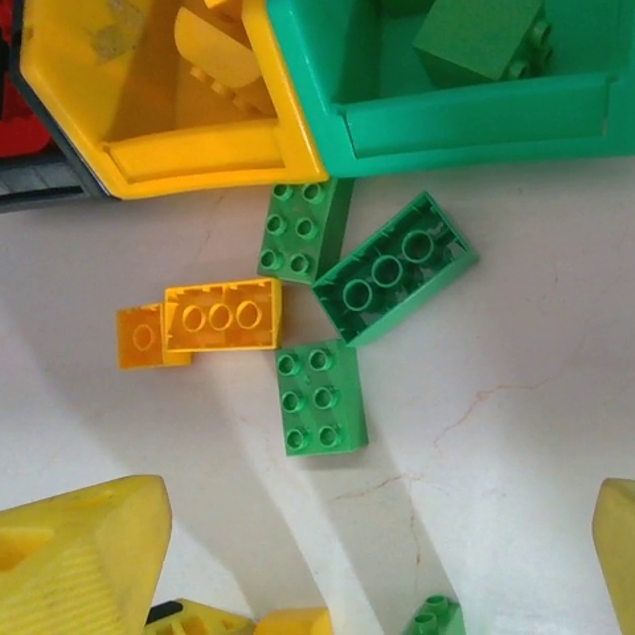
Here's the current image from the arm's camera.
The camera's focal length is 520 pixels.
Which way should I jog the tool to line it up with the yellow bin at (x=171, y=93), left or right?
Left.
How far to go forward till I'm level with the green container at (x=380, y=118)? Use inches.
5.3 in.
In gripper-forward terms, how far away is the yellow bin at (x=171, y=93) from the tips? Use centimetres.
23.3 cm.
